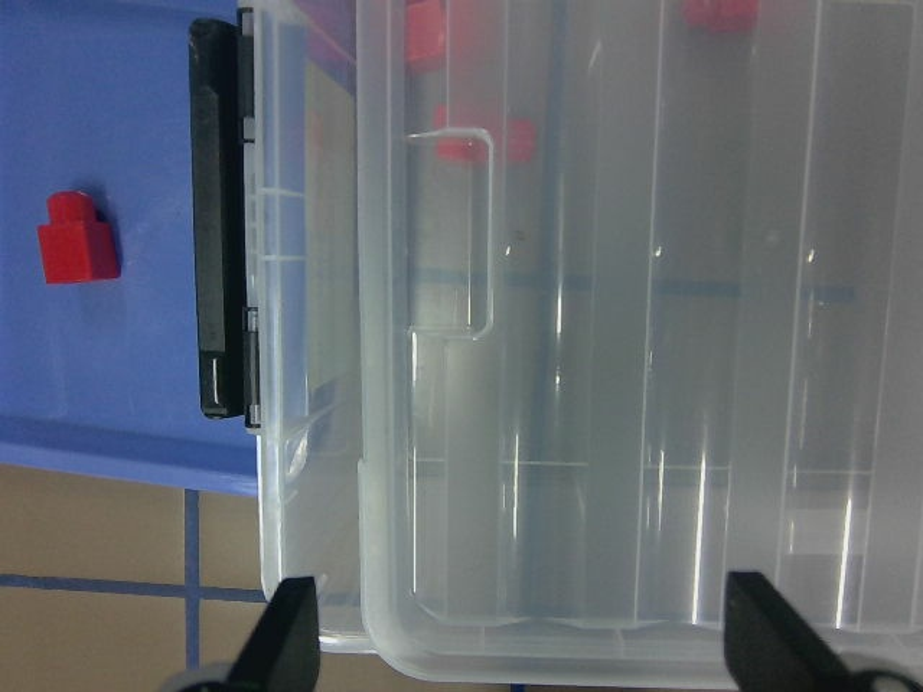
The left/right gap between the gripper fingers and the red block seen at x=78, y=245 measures 0.26 metres to the left.
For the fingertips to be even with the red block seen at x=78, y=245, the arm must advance 0.27 metres.
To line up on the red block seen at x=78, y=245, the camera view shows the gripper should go up.
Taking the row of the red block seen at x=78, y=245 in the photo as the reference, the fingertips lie below it.
